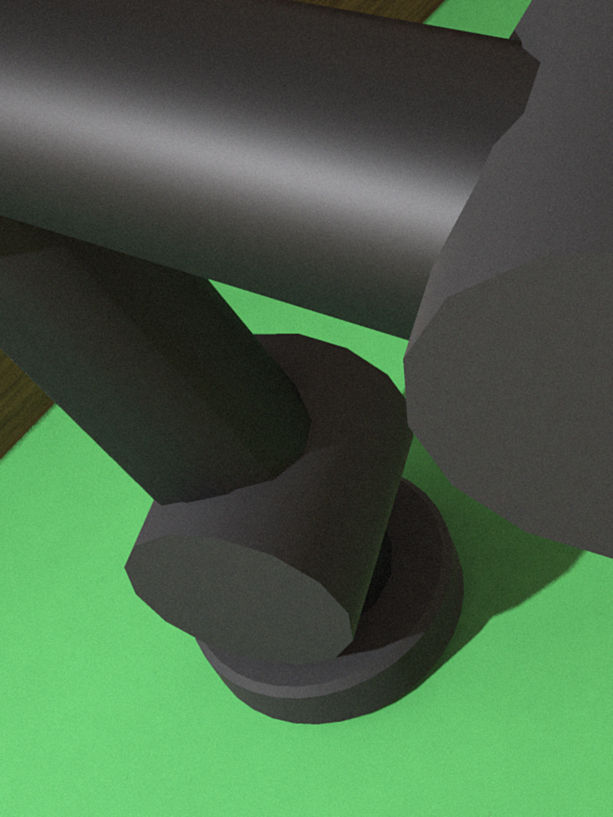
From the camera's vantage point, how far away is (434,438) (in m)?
0.290

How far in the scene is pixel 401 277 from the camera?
298mm

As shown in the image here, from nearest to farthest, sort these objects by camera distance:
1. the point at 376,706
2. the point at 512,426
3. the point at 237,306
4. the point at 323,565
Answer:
the point at 512,426, the point at 323,565, the point at 376,706, the point at 237,306

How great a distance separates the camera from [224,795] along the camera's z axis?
1.944 ft

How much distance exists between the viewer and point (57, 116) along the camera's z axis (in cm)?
33.7

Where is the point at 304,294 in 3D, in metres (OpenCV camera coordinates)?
(-0.001, -0.031, 0.325)

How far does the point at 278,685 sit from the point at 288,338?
0.167 m

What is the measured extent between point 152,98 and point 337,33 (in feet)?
0.169

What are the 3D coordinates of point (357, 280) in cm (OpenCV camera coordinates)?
(1.3, -3.2, 30.6)

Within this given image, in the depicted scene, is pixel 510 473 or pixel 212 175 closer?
pixel 510 473

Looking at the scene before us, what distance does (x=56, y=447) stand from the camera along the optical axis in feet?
2.622

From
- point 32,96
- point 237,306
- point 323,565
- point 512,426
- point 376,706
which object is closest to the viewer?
point 512,426

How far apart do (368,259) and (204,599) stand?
0.287 meters

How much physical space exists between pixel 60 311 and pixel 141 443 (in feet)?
0.237

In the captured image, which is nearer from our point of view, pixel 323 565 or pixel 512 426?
pixel 512 426

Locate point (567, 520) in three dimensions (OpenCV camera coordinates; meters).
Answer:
(0.065, 0.028, 0.301)

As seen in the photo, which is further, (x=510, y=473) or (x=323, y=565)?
(x=323, y=565)

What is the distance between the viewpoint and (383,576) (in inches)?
23.53

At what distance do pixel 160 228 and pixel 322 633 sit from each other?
0.862 ft

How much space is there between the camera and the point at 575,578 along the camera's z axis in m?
0.610

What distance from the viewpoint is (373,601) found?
0.594 meters

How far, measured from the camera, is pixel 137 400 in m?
0.481

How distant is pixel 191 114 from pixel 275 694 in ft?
1.128
